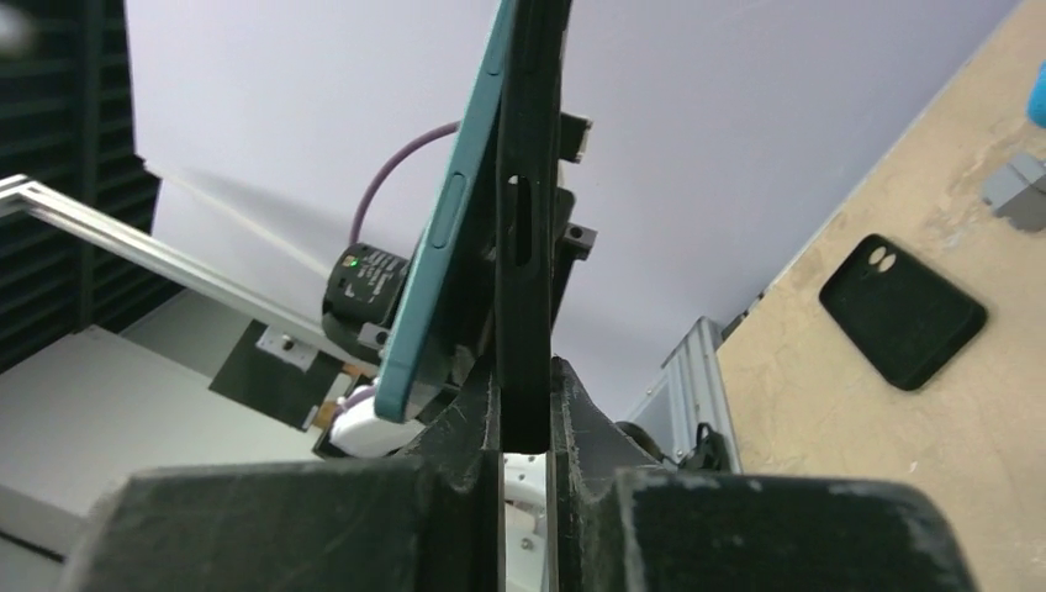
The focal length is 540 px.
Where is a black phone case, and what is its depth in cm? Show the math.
Pixel: (909, 320)
Endpoints: (859, 347), (934, 272)
Span in pixels = sqrt((934 - 859)**2 + (347 - 272)**2) = 106 px
Real span ~ 7.5 cm
Distance from the camera = focal length * real span / span in pixels = 540 * 7.5 / 106 = 38.2 cm
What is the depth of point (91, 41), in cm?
213.1
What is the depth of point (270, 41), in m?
0.678
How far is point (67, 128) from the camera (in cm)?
229.8
